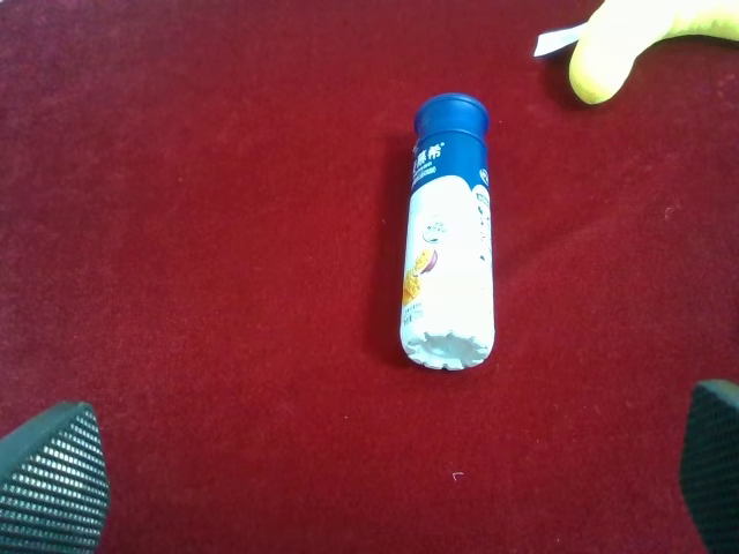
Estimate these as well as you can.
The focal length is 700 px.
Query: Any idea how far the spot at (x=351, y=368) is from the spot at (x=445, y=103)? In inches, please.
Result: 7.1
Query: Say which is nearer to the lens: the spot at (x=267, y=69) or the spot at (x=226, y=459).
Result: spot at (x=226, y=459)
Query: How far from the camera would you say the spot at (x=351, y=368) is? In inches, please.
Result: 15.4
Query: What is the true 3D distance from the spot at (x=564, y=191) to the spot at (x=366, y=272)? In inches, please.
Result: 5.6
